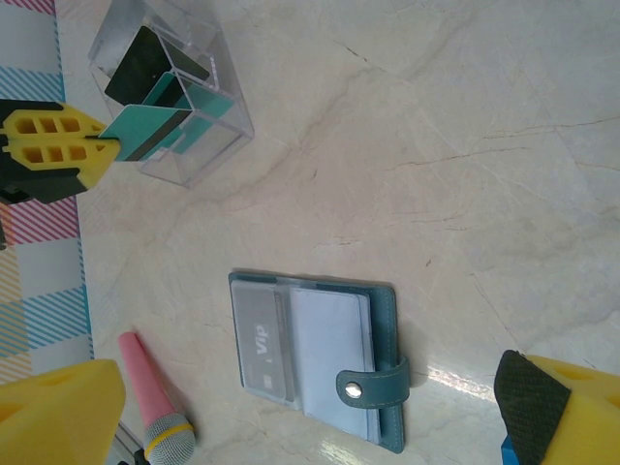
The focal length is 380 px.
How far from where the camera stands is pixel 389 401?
0.208 metres

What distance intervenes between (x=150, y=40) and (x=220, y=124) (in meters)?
0.072

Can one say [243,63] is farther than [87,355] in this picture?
No

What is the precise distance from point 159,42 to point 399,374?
26.4 cm

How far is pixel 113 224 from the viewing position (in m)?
0.495

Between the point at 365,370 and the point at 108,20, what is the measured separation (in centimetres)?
31.2

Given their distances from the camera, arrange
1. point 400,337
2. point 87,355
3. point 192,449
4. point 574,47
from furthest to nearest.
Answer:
point 87,355 > point 192,449 > point 400,337 > point 574,47

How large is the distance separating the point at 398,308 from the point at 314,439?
0.140m

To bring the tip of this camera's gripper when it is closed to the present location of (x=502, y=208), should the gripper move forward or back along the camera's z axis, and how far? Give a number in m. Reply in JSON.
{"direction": "forward", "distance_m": 0.086}

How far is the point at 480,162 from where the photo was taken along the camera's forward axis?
0.599 ft

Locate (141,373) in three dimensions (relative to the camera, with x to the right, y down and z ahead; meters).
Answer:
(-0.194, 0.165, 0.448)

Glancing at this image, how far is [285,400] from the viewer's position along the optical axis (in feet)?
0.953

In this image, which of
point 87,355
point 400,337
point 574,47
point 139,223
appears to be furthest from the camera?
point 87,355

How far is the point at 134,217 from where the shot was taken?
0.449m

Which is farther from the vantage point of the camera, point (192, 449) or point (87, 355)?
point (87, 355)

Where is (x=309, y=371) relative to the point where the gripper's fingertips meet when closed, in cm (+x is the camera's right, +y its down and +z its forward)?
(0.1, 6.2, 17.5)

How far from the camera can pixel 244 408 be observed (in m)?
0.347

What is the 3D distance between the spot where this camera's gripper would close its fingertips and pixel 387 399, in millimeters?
135

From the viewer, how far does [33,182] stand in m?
0.228

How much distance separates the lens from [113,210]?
1.606 ft

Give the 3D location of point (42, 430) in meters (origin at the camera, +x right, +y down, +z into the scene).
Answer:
(-0.046, 0.034, 0.066)

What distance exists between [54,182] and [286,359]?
0.197 metres

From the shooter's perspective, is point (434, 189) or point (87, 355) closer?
point (434, 189)

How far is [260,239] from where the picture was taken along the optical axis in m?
0.300

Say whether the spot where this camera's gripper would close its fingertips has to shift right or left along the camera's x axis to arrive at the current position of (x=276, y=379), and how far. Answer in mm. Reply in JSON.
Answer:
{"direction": "left", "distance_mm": 24}

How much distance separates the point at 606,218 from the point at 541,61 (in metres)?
0.071

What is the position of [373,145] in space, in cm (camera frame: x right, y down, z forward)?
(3.9, -5.1, 22.0)
